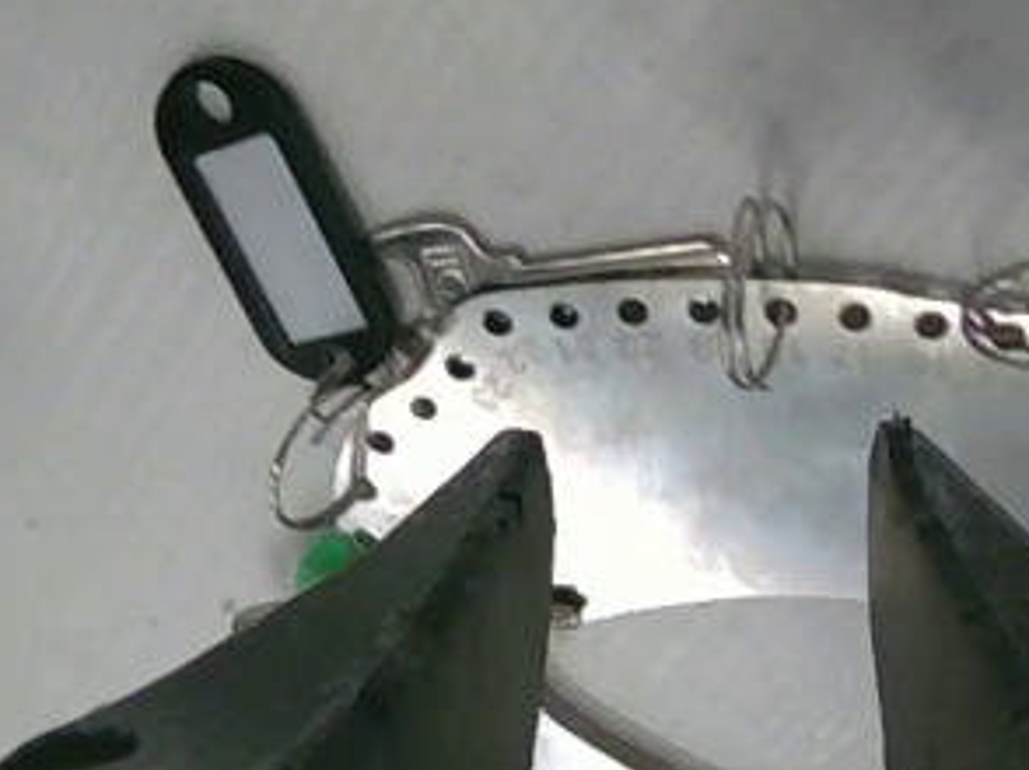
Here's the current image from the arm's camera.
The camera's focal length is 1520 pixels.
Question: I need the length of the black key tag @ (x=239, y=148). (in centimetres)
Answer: Roughly 4.7 centimetres at its longest.

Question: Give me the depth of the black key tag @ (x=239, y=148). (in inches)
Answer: That's 7.8 inches.

